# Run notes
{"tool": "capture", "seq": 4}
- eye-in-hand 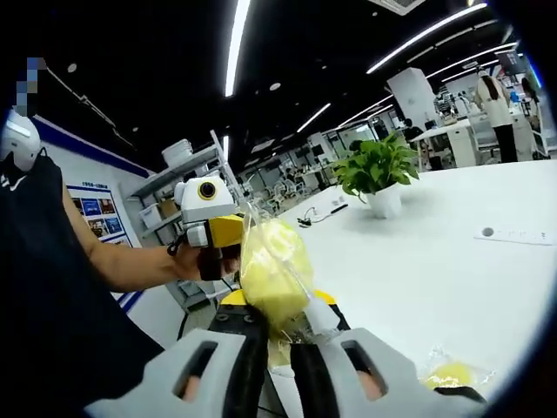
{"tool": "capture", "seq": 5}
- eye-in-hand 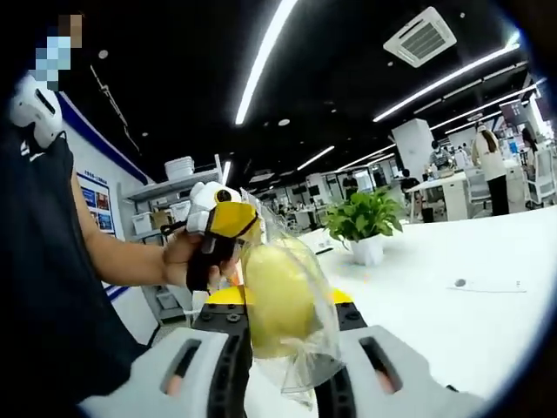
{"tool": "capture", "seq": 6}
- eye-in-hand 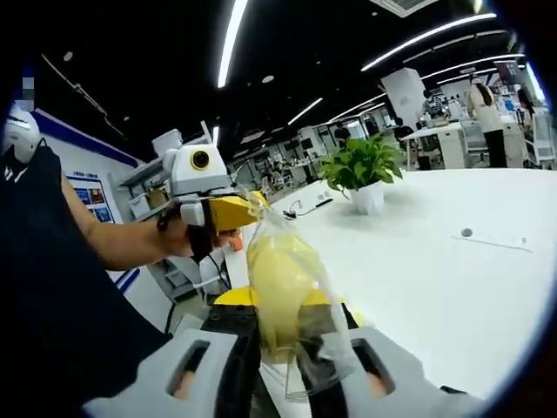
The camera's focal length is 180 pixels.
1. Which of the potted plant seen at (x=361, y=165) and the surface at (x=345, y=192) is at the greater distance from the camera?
surface at (x=345, y=192)
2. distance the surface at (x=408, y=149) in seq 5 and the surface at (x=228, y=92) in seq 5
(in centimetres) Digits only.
514.9
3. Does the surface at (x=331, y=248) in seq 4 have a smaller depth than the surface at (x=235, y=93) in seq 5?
Yes
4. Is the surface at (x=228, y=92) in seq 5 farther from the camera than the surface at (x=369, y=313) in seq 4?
Yes
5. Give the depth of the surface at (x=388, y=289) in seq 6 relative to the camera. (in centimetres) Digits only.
33.3
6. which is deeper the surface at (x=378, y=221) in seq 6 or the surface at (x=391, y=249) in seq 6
surface at (x=378, y=221) in seq 6
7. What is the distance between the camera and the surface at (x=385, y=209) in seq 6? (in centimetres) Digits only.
68.5
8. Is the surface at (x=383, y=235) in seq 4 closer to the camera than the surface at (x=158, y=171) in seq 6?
Yes
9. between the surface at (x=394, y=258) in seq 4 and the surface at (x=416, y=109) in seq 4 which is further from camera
surface at (x=416, y=109) in seq 4
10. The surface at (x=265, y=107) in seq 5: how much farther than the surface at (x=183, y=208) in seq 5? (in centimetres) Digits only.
84.0
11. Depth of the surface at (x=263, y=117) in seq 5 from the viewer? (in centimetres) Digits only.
315.5
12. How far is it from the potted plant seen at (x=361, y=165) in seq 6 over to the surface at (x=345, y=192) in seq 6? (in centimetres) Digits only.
57.4
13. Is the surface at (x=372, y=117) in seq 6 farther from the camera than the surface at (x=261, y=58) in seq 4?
Yes
